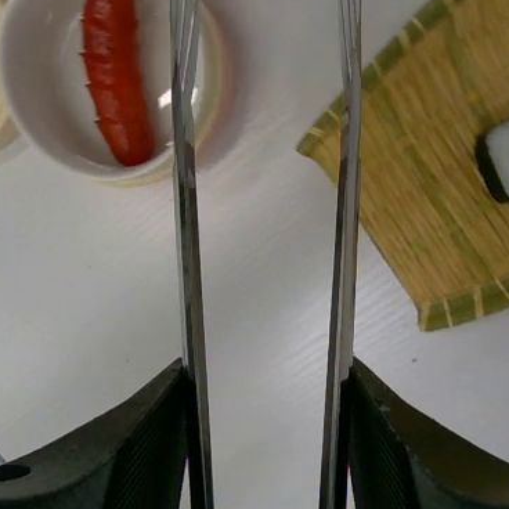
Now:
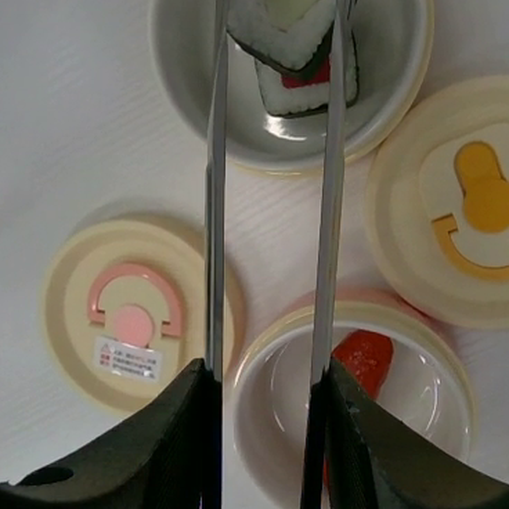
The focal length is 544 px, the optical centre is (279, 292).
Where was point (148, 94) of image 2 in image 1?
out of view
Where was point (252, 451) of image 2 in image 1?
[31, 122]
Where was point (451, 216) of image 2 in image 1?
out of view
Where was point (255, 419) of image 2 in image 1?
[31, 95]
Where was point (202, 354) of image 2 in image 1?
out of view
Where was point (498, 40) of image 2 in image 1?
out of view
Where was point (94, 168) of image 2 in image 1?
out of view
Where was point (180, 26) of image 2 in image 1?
out of view
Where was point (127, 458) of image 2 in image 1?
on the gripper
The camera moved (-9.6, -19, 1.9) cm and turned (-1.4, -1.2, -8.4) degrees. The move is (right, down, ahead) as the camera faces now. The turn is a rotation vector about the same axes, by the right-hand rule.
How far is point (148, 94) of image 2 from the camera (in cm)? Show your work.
Match in image 1: out of view, so can't triangulate
Depth by eye ≈ 27.8 cm
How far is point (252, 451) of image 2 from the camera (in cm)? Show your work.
Match in image 1: (31, 122)
Lens distortion: small
With the camera's turn undone = (31, 122) rotated by (1.4, 1.2, 8.4) degrees = (71, 75)
Shift in y = 75 − 451 = -376 px
Pixels from centre = 75 − 292 = -217 px
Depth = (focal length × move down − pixels from centre × move ahead) ÷ shift = (544 × (-19) − (-217) × 1.9) ÷ (-376) = (-10336 − (-412.3)) ÷ (-376) = -9923.7 ÷ (-376) = 26.4 cm
